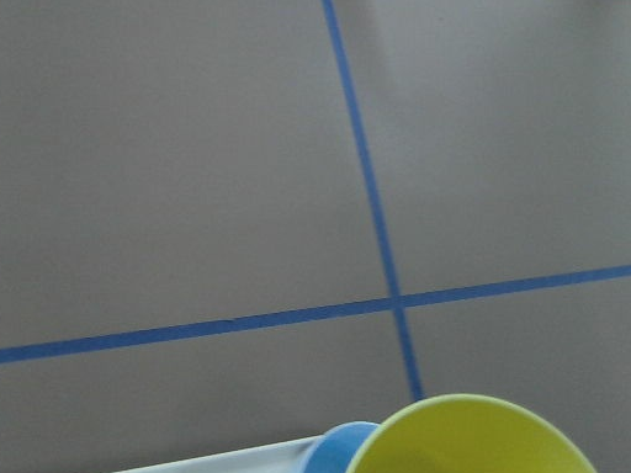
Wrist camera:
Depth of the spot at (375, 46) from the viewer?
62 cm
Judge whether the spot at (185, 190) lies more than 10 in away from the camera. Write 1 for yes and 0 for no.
1
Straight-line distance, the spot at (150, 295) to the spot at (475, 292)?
30 cm
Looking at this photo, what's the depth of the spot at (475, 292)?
55 cm
